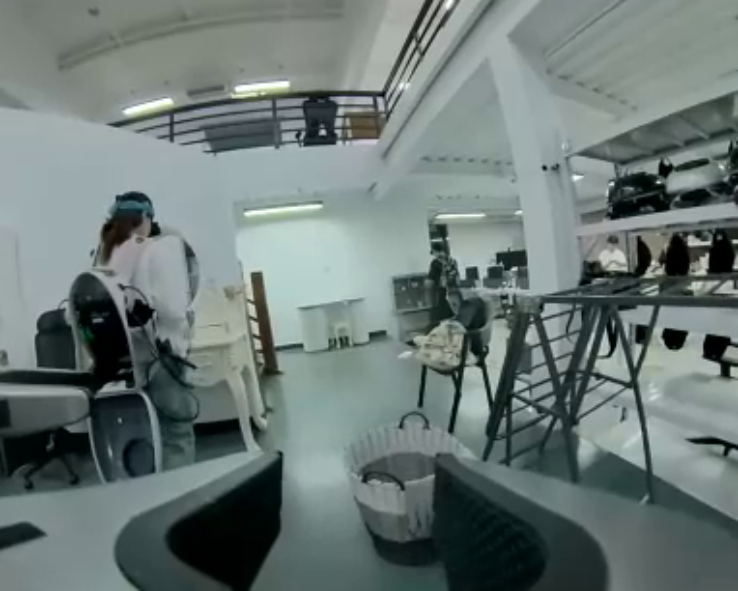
What's the camera depth reading for the spot at (267, 232)? Use cm.
Depth: 443 cm.
What's the camera depth reading for the spot at (234, 300)? Use cm.
Depth: 189 cm.
What's the camera depth reading for the spot at (240, 51)? Use cm.
Depth: 409 cm.
What's the camera depth reading for the spot at (331, 367)? Use cm.
Depth: 338 cm.
What's the camera depth reading for the spot at (279, 379)? Use cm.
Depth: 310 cm.
